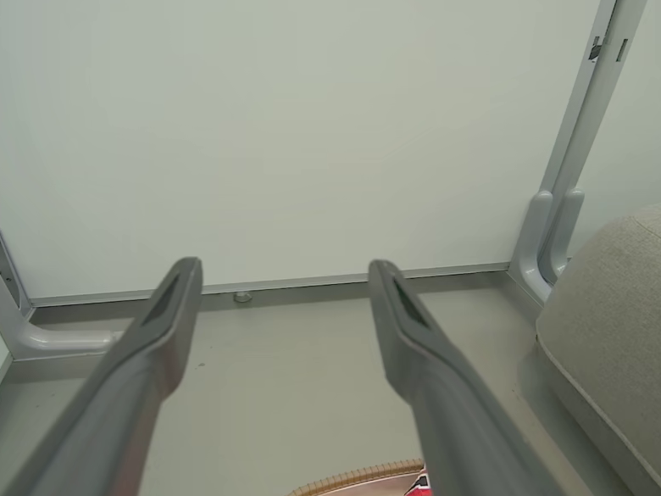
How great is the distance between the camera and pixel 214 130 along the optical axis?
637 millimetres

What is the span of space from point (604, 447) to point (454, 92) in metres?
0.555

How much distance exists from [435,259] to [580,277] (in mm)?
304

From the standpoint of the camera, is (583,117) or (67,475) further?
(583,117)

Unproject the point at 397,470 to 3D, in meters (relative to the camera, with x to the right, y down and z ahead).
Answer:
(0.071, 0.237, 0.430)

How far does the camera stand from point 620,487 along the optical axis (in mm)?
582

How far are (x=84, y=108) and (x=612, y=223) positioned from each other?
750 mm

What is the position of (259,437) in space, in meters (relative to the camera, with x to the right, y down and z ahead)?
(-0.107, 0.291, 0.604)

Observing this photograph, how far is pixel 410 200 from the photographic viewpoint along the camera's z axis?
2.575ft

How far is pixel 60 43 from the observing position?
20.72 inches

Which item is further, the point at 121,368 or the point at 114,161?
the point at 114,161

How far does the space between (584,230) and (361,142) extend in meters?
0.534

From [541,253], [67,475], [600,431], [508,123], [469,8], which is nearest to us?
[67,475]

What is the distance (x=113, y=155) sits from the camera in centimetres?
61.5

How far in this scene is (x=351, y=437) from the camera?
622mm

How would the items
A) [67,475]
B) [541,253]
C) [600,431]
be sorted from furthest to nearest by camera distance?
[541,253] → [600,431] → [67,475]

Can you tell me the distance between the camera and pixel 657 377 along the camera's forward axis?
1.575ft

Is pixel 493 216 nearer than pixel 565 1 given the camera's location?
No

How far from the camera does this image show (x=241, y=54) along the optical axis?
1.959ft

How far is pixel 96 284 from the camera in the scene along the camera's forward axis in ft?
2.340

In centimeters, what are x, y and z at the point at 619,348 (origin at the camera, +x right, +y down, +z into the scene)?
(34.6, 12.2, 52.3)

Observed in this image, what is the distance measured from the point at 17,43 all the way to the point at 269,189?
1.352 ft

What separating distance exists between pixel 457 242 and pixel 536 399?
317 mm
